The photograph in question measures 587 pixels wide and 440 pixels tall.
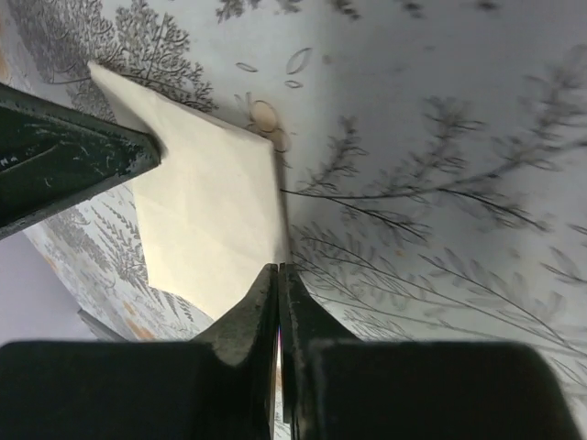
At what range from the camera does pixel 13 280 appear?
637 mm

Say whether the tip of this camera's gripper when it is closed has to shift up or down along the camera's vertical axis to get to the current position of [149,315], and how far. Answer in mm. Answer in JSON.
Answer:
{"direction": "down", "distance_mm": 65}

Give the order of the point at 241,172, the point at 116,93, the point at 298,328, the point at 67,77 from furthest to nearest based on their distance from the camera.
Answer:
the point at 67,77
the point at 116,93
the point at 241,172
the point at 298,328

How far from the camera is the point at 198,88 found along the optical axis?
123 mm

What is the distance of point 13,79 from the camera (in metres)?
0.224

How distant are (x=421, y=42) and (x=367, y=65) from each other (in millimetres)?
13

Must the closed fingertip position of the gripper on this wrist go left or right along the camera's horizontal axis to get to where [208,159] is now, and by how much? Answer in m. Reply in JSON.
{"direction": "left", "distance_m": 0.025}

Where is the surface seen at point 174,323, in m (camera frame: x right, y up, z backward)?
(-0.092, -0.080, -0.304)

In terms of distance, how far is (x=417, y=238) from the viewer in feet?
0.338

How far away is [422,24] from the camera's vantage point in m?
0.073

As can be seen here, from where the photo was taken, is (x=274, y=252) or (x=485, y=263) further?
(x=274, y=252)

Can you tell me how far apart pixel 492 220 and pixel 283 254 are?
0.246 ft

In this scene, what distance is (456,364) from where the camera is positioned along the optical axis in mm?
33

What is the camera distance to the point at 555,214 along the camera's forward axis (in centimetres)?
7.8

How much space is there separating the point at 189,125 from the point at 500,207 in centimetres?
9.8

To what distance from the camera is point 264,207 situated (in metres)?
0.135

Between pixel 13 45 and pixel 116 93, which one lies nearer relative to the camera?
pixel 116 93

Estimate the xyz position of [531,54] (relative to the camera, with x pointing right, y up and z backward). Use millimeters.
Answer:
(39, 27, -66)

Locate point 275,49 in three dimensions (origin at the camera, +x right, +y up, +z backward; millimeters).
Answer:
(-4, 42, -97)

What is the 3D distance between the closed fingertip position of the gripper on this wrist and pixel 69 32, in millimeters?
126

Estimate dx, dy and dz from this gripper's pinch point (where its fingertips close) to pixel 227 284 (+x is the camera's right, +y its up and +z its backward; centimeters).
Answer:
(-2.5, -1.0, -3.6)

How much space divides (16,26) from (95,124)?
86mm

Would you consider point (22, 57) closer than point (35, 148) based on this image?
No

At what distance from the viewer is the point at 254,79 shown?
10.7 centimetres

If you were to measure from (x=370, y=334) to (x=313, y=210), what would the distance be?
5.2 cm

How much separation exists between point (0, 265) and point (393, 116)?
736 millimetres

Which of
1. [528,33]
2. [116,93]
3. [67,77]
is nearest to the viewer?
[528,33]
